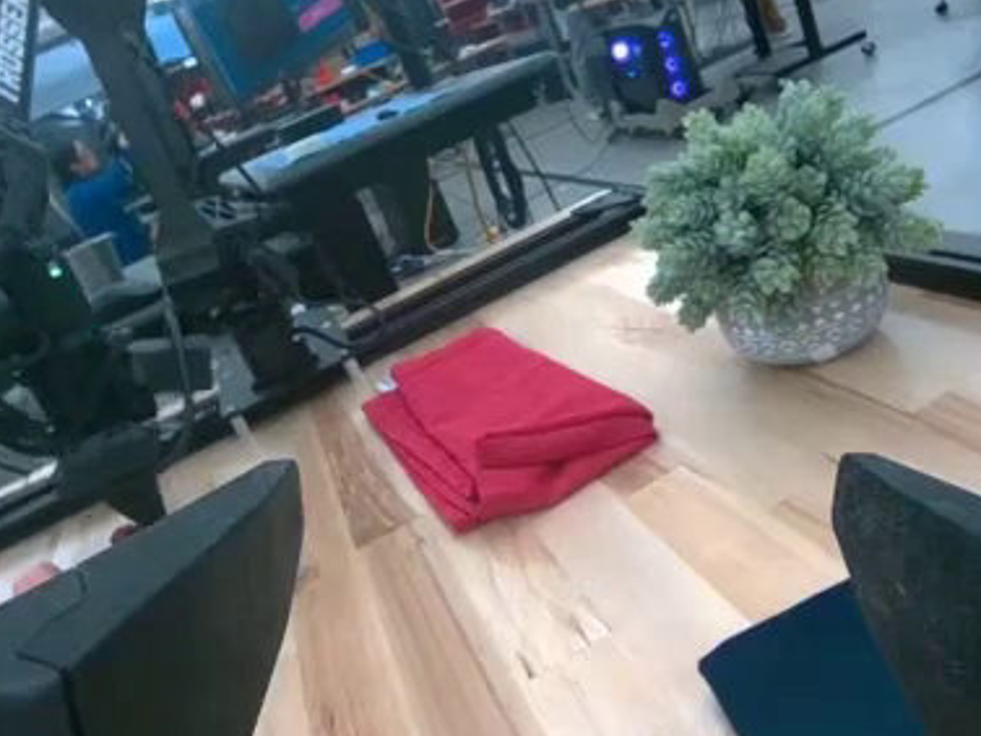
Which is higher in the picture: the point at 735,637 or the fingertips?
the fingertips
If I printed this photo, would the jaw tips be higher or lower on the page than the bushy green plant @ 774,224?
lower
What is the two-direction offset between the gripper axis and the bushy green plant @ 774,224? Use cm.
right: 12.4 cm and down: 3.3 cm
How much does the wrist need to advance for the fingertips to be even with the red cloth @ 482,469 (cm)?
approximately 31.0 cm
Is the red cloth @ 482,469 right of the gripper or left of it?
left
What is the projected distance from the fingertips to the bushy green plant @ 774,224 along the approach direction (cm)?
approximately 29.9 cm
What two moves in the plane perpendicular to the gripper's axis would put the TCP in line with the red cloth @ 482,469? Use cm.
left: 1.4 cm and down: 17.1 cm
